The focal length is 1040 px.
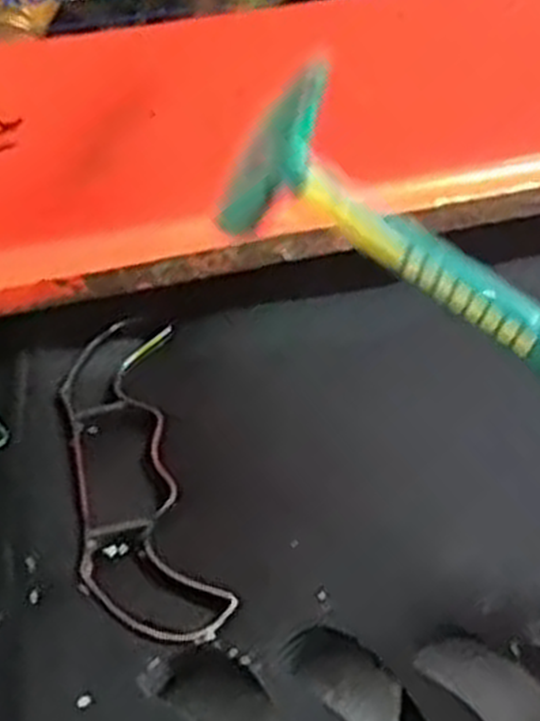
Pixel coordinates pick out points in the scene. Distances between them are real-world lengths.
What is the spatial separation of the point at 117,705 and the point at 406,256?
0.239 m

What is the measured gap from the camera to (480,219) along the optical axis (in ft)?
2.173

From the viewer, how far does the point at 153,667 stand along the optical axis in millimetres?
510

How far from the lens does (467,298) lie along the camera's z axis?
18.64 inches

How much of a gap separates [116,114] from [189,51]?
56 mm

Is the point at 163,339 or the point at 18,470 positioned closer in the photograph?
the point at 18,470

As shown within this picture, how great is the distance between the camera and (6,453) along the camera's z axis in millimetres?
591

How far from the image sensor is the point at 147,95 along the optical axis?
1.846ft

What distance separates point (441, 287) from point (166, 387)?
203mm

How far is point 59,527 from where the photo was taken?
1.840ft

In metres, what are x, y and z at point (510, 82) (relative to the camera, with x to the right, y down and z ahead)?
(0.153, -0.176, 0.635)

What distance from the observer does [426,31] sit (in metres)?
0.591

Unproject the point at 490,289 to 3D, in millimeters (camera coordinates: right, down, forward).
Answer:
(101, -33, 470)

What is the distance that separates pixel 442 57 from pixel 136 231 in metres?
0.212

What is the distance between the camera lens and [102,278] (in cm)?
62.6

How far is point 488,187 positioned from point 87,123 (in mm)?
257

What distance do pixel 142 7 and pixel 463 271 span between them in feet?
0.720

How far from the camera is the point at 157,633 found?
1.696ft

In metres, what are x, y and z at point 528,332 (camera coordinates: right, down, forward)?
(0.117, -0.013, 0.465)
